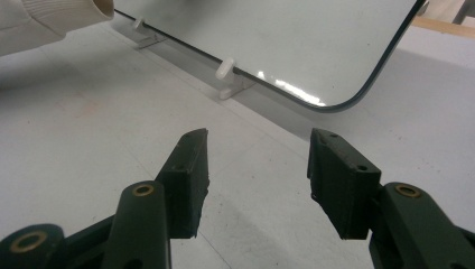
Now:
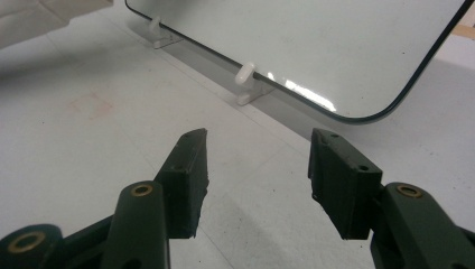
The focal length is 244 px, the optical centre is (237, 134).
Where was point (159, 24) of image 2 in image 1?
[143, 24]
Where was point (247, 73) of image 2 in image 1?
[226, 68]
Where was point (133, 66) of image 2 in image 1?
[118, 66]
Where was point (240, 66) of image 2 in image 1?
[220, 62]
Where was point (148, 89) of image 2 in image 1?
[133, 87]
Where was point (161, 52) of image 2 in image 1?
[146, 51]
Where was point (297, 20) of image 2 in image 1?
[272, 16]
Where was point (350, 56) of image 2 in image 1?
[321, 49]
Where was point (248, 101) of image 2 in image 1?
[229, 95]
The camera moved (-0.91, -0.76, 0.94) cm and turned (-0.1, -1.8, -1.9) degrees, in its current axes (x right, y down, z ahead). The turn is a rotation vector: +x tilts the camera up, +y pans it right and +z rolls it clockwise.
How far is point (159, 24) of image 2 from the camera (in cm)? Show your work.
Same point in image 1: (143, 24)
Lens distortion: small
Corrected for the turn = (143, 24) rotated by (0.1, 1.8, 1.9) degrees = (155, 22)
Shift in x = 155 - 159 = -4 px, too small to triangulate
Estimated depth ≈ 30.7 cm
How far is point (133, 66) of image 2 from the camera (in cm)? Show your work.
Same point in image 1: (118, 66)
Lens distortion: small
Corrected for the turn = (118, 66) rotated by (0.1, 1.8, 1.9) degrees = (130, 63)
Shift in x = 130 - 133 = -3 px, too small to triangulate
Estimated depth ≈ 29.4 cm
